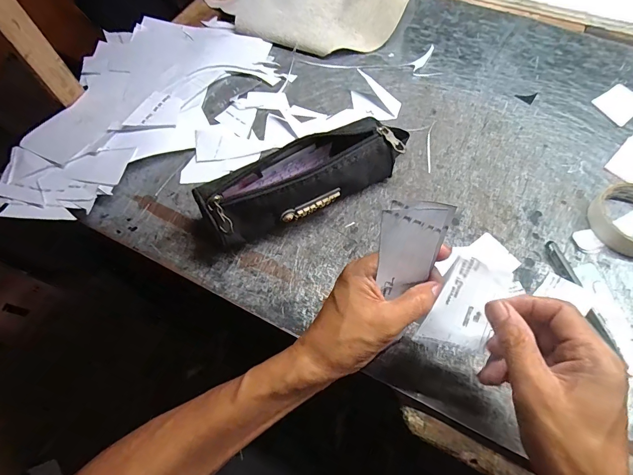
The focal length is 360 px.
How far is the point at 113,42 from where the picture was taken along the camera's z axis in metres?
0.564

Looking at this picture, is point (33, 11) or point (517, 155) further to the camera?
point (33, 11)

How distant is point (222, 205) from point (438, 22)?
49.3 centimetres

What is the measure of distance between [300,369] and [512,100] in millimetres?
464

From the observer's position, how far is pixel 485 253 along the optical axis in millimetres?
394

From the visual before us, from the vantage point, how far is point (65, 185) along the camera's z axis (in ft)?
1.378

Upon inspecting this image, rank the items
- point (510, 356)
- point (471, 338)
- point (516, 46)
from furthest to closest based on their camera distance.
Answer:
point (516, 46) → point (471, 338) → point (510, 356)

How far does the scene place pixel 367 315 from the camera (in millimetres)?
267

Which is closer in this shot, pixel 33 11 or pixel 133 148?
pixel 133 148

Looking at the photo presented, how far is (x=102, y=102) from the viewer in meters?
0.493

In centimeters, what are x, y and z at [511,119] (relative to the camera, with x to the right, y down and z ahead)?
(26.1, -15.8, 48.8)

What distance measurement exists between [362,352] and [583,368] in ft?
0.451

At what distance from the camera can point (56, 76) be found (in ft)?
1.542

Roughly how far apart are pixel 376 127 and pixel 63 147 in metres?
0.385

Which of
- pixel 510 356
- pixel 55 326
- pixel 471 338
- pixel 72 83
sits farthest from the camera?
pixel 55 326

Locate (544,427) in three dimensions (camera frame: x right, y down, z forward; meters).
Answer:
(0.136, 0.113, 0.217)

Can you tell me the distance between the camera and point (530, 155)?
18.09 inches

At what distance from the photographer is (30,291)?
4.010ft

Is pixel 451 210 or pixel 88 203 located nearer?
pixel 451 210

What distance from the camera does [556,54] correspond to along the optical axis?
55.2cm

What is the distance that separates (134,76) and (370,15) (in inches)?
14.36

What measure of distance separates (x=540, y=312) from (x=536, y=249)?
0.162 metres

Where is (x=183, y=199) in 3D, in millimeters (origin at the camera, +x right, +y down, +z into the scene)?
(-156, -45, 428)
